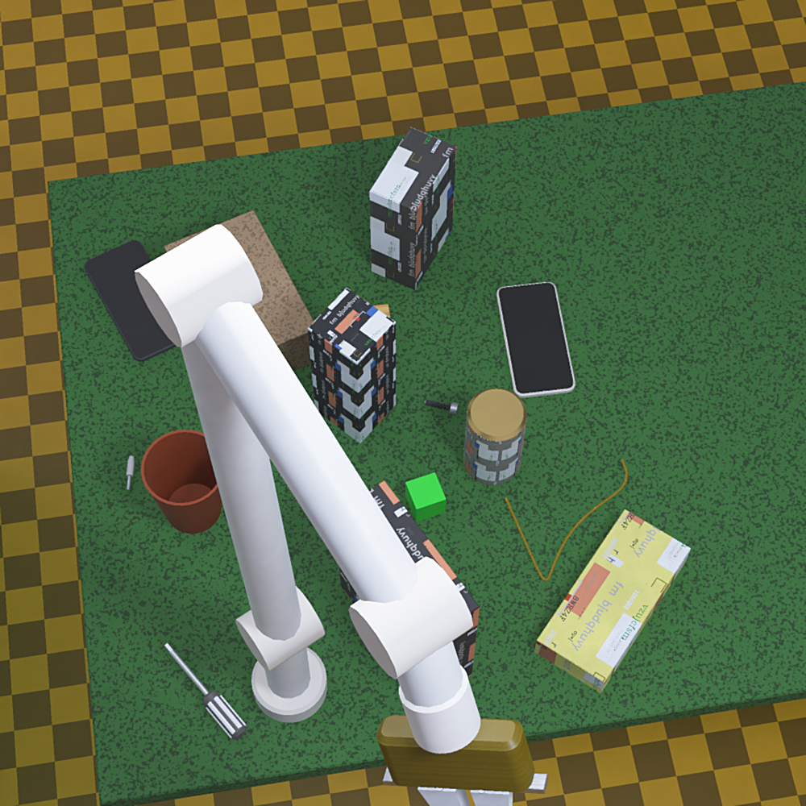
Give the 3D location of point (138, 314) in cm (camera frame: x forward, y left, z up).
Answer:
(209.1, 31.7, 10.6)

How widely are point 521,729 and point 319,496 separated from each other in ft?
0.827

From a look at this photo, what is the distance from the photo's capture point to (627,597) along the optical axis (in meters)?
1.893

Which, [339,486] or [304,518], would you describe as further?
[304,518]

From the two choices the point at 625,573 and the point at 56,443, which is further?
the point at 56,443

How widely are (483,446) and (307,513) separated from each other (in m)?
0.712

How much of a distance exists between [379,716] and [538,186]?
71.4 cm

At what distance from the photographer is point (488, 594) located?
1.936m

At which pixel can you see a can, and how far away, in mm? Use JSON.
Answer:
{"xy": [494, 435], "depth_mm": 1890}

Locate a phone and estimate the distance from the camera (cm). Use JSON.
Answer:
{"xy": [127, 299], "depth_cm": 210.1}

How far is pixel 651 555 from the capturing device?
1915mm

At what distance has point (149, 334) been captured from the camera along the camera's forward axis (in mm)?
2079

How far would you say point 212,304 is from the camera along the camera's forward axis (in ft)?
3.876

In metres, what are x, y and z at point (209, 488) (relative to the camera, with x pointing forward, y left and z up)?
(1.990, 0.221, -0.097)

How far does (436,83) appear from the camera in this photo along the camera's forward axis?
3149mm

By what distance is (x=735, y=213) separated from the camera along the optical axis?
2170mm

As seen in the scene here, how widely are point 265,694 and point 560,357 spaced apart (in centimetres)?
53.8

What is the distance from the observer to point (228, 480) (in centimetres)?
140.7

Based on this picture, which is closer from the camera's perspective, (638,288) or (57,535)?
(638,288)
